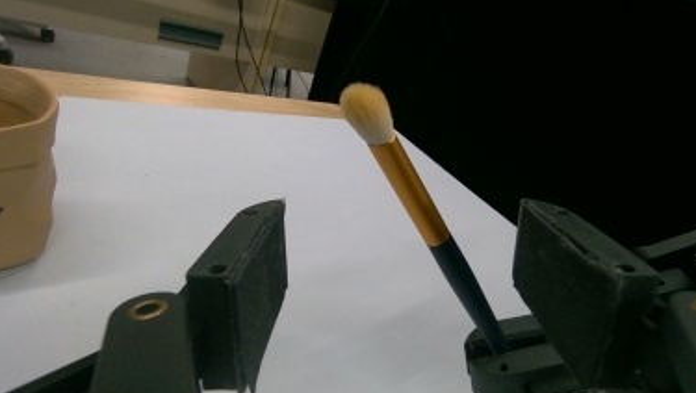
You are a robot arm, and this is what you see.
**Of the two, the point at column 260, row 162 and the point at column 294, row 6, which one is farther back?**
the point at column 294, row 6

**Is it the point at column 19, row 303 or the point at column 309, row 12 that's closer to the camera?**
the point at column 19, row 303

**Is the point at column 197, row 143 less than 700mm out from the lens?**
yes

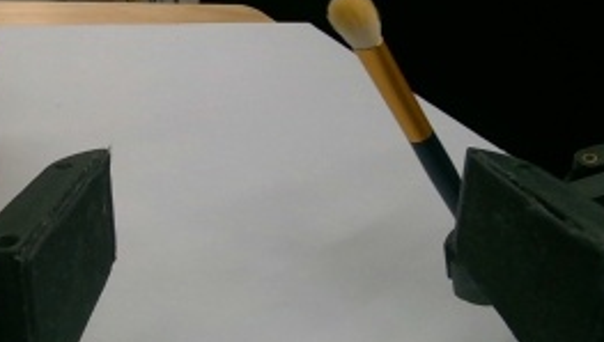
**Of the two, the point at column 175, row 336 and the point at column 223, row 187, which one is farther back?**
the point at column 223, row 187

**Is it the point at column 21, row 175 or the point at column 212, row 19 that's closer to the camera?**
the point at column 21, row 175

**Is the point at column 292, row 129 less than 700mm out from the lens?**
yes

